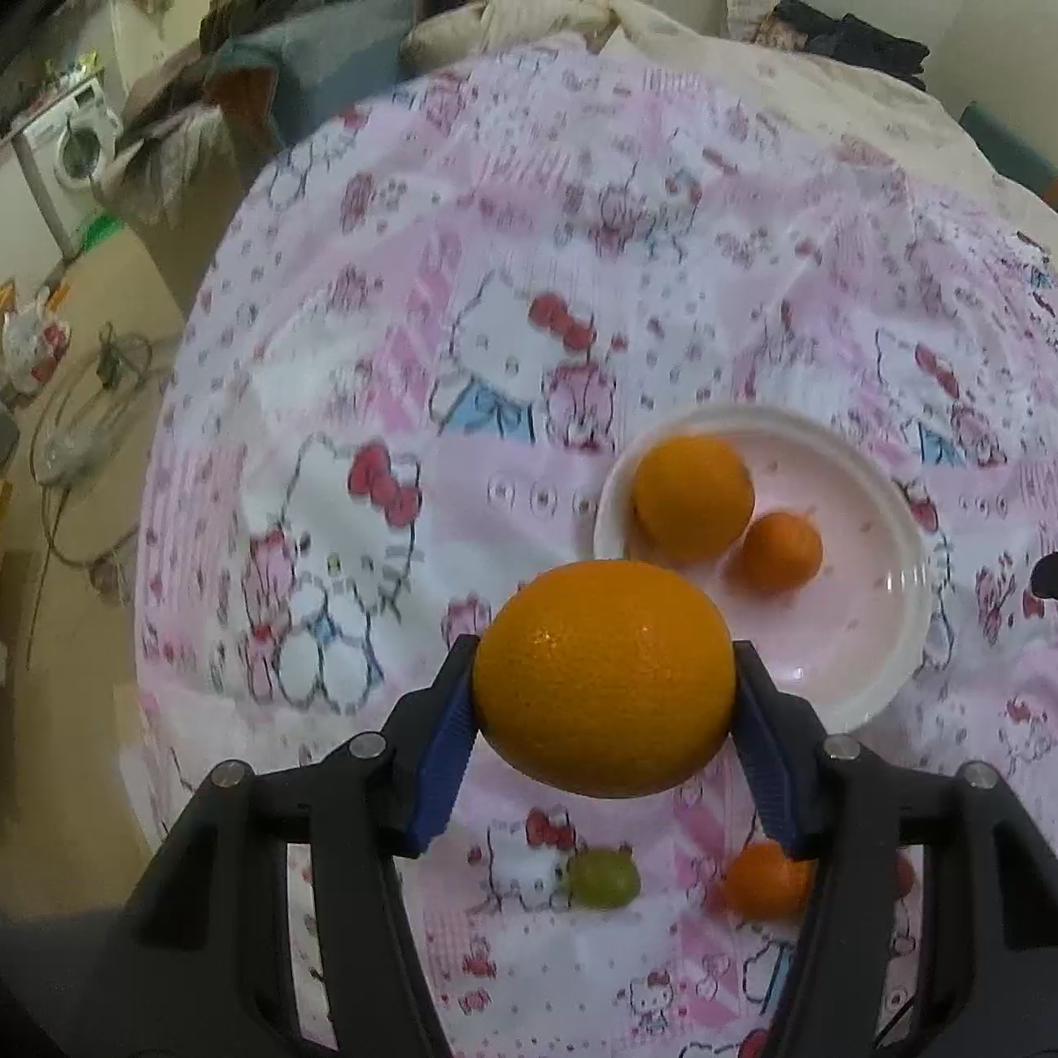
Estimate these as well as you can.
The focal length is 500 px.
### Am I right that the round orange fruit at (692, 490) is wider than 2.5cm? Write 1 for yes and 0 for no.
1

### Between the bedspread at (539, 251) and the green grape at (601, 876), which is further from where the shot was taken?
The bedspread.

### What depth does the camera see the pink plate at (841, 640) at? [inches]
Approximately 10.1in.

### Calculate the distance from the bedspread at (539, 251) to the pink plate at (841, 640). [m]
Approximately 0.330m.

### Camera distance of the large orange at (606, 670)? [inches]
Approximately 3.6in.

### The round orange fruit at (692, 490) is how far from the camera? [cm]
Approximately 23.2cm.

